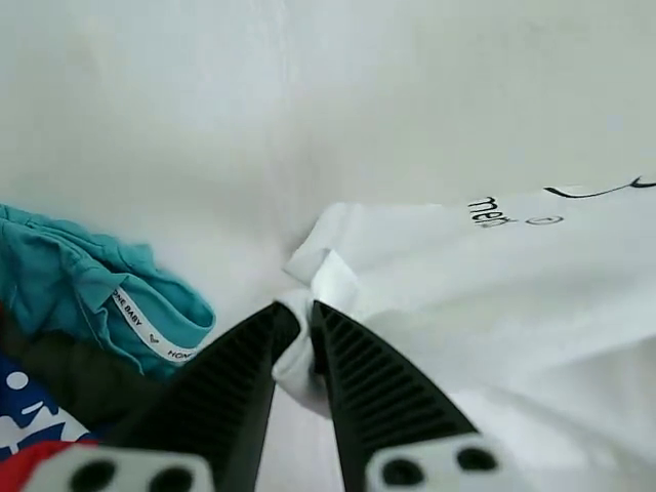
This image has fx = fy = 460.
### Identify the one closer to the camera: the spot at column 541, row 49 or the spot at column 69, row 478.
The spot at column 69, row 478.

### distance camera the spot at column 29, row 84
I'd estimate 0.249 metres.

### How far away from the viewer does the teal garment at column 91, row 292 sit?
About 0.238 metres.

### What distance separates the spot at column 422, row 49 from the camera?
0.225 metres, roughly.

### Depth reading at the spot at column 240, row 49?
About 0.234 metres from the camera.

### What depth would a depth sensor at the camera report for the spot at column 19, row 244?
I'd say 0.234 metres.

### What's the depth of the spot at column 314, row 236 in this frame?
Close to 0.242 metres.

